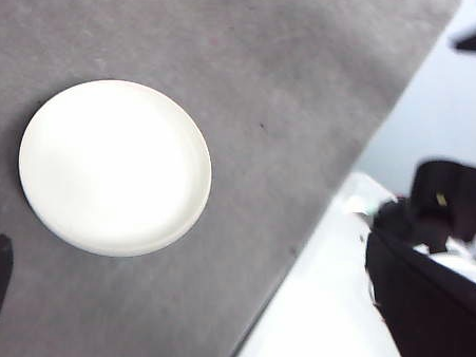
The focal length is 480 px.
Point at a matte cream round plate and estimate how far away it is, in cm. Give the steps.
Pixel: (116, 167)
Endpoints: (19, 167), (210, 167)
Apparent span = 210 − 19 = 191 px
True span ≈ 20.4 cm
Distance = focal length × true span / apparent span = 480 × 20.4 / 191 = 51.3 cm
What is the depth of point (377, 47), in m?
0.74
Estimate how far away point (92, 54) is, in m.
0.59
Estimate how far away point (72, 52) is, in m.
0.58
